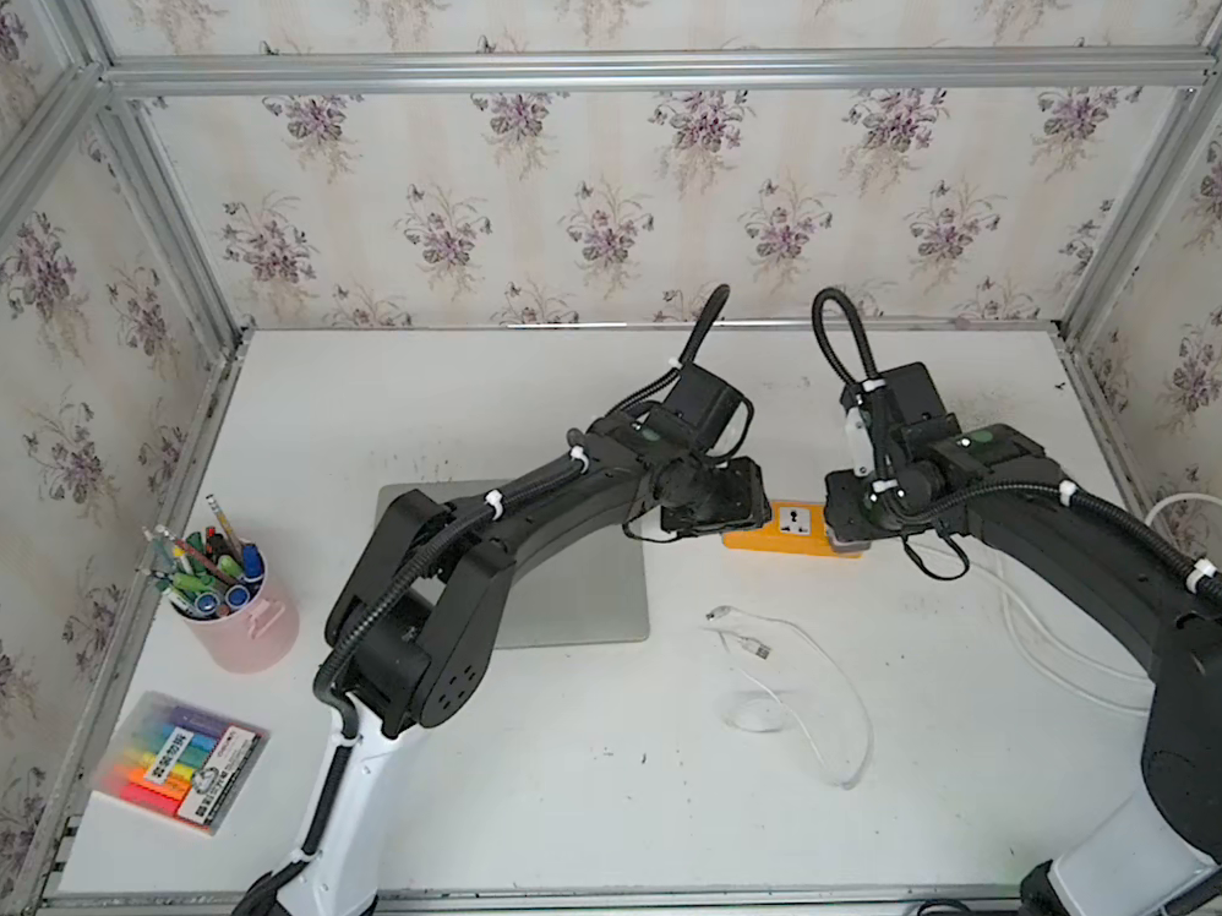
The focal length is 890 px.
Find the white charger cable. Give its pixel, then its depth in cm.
(768, 650), 92.3 cm
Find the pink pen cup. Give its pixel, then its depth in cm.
(218, 582), 83.8 cm
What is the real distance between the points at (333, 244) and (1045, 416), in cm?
93.1
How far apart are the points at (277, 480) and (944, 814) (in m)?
0.799
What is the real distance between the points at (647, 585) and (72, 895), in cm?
59.5
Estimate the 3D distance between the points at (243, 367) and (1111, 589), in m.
1.045
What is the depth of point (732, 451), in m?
0.826
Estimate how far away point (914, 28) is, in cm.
96.6
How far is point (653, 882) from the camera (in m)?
0.784
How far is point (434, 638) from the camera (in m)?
0.544
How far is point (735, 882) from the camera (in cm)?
78.6
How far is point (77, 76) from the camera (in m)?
0.908
